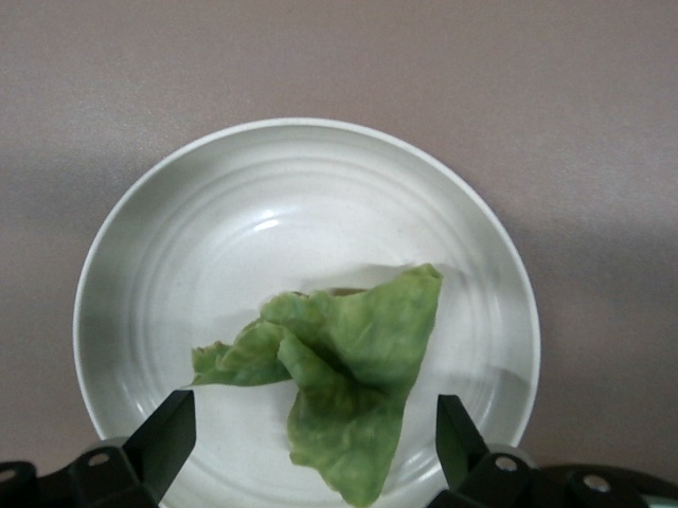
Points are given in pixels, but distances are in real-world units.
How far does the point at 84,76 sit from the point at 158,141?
44 mm

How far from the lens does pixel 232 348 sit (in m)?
0.177

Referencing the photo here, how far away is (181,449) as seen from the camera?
0.456 feet

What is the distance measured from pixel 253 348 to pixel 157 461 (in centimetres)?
6.1

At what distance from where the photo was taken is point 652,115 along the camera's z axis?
0.561 feet

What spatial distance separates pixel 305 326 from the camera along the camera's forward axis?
172mm

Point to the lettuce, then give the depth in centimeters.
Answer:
[339,370], 17.4 centimeters

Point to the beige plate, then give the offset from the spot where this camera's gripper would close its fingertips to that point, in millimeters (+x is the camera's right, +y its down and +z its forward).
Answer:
(160, 212), offset (-67, -82, 9)

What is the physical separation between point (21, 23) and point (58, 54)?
2.0 centimetres

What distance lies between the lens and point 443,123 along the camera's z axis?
17.7 centimetres

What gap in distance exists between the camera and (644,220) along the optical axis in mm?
178

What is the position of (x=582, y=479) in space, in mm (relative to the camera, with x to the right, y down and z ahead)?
(57, 53, 97)

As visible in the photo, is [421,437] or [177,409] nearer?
[177,409]

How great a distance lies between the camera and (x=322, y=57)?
0.176 meters

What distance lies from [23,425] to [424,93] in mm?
260

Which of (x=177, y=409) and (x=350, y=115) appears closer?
(x=177, y=409)

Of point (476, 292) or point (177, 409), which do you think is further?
point (476, 292)

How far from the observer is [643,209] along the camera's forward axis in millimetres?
177

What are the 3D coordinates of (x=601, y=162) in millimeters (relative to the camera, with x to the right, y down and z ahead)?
(111, -41, 175)
